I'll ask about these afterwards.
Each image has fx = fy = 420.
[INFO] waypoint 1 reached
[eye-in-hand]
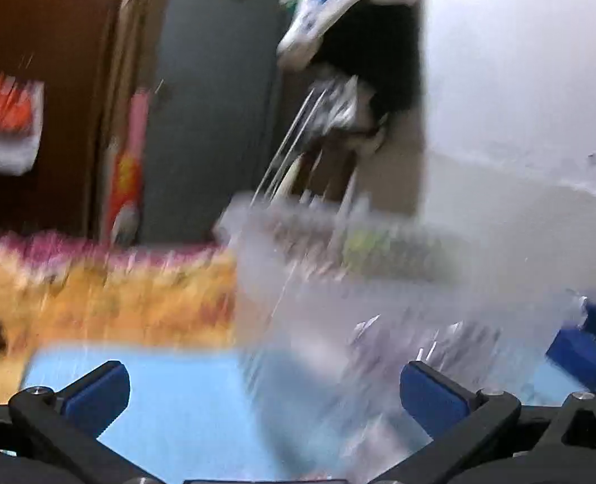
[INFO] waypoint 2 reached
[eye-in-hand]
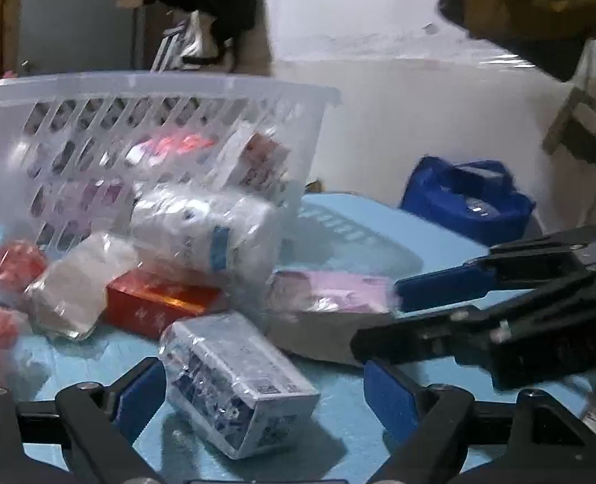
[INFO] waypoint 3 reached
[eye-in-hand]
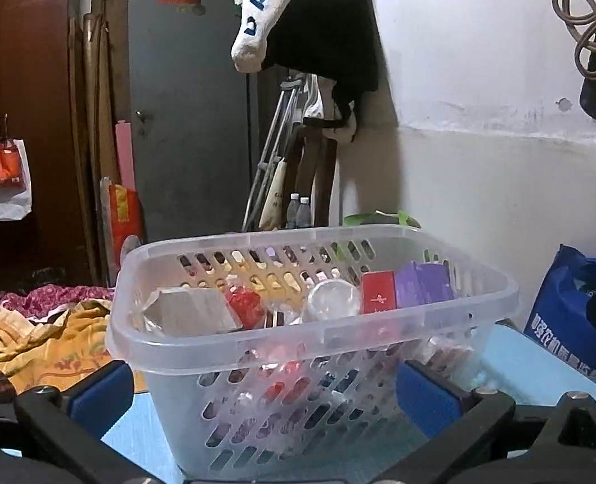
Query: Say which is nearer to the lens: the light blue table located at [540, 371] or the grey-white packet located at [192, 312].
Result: grey-white packet
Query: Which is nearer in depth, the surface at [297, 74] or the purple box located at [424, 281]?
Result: purple box located at [424, 281]
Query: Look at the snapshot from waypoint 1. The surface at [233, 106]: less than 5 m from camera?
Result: yep
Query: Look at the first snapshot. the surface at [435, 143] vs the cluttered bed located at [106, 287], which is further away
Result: surface at [435, 143]
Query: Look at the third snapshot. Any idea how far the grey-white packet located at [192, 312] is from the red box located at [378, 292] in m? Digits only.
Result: 0.13
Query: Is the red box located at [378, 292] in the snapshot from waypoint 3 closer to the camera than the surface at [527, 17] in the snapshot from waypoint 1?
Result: yep
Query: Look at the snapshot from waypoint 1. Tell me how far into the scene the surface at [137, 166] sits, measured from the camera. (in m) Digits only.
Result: 2.33
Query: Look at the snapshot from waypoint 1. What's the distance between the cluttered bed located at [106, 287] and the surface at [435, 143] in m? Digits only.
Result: 1.03
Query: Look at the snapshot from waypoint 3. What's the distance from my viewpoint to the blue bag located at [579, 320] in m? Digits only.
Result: 0.59
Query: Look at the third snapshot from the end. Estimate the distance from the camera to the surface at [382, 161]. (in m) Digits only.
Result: 1.50
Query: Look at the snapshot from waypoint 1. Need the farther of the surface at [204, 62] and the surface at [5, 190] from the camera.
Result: surface at [204, 62]
